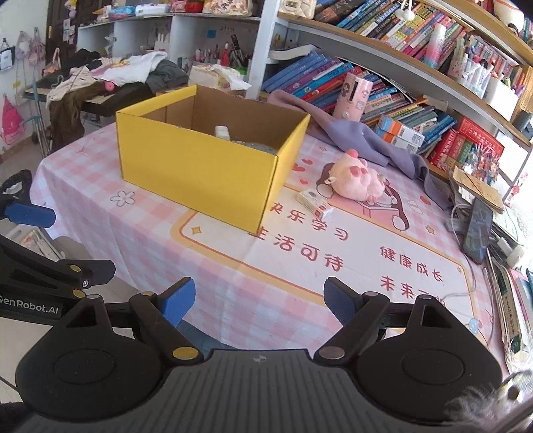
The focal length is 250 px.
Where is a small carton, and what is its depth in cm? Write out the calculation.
Location: (314, 202)
Edges: (301, 191), (328, 214)
Size in the image = sqrt((328 - 301)^2 + (214 - 191)^2) = 35 px
True size ≈ 5.7 cm
Distance from the camera = focal length * true size / size in the image = 250 * 5.7 / 35 = 40.7 cm
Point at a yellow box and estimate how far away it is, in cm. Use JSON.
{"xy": [199, 166], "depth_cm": 28.8}
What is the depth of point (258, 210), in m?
0.302
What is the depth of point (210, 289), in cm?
28.3
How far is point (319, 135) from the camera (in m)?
0.632
